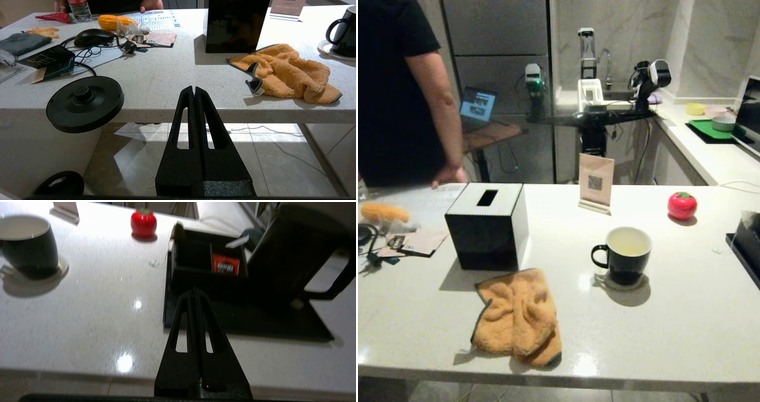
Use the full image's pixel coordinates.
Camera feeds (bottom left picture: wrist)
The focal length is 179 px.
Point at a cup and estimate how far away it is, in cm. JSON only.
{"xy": [26, 246], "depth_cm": 29.6}
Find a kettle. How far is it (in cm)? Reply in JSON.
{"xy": [295, 252], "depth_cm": 31.8}
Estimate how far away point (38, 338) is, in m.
0.282
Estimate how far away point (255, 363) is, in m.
0.311
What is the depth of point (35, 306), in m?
0.320
